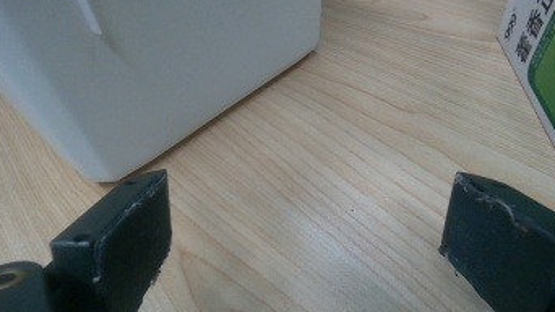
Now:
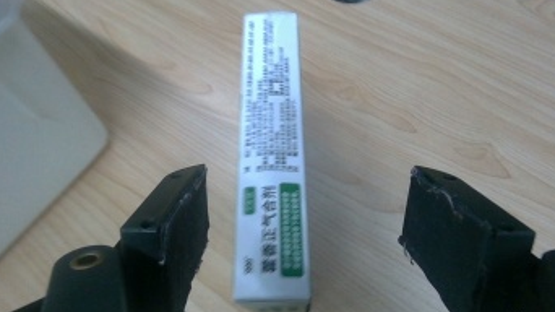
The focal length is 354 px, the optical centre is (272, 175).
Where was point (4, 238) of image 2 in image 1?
[210, 102]
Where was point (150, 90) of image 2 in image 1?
[354, 16]
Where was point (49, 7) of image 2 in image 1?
out of view
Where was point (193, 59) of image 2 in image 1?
out of view
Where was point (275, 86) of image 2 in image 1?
out of view
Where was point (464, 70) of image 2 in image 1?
out of view
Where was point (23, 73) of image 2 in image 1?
out of view
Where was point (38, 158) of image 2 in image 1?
[276, 8]
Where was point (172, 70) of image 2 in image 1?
[376, 4]
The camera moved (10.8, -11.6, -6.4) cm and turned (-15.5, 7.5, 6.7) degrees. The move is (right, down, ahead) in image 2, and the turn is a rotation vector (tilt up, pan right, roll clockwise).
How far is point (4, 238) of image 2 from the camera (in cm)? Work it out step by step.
Match in image 1: (210, 102)
Lens distortion: small
Corrected for the turn = (210, 102) rotated by (15.5, -7.5, -6.7) degrees = (136, 1)
Shift in y = 1 - 238 = -237 px
Pixels from centre = 1 - 175 = -174 px
Depth = (focal length * move down - pixels from centre * move ahead) / shift = (354 * (-11.6) - (-174) * (-6.4)) / (-237) = (-4106.4 - 1113.6) / (-237) = -5220 / (-237) = 22.0 cm
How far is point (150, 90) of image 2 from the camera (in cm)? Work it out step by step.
Match in image 1: (354, 16)
Lens distortion: small
Corrected for the turn = (354, 16) rotated by (15.5, -7.5, -6.7) degrees = (289, -121)
Shift in y = -121 - 90 = -211 px
Pixels from centre = -121 - 175 = -296 px
Depth = (focal length * move down - pixels from centre * move ahead) / shift = (354 * (-11.6) - (-296) * (-6.4)) / (-211) = (-4106.4 - 1894.4) / (-211) = -6000.8 / (-211) = 28.4 cm
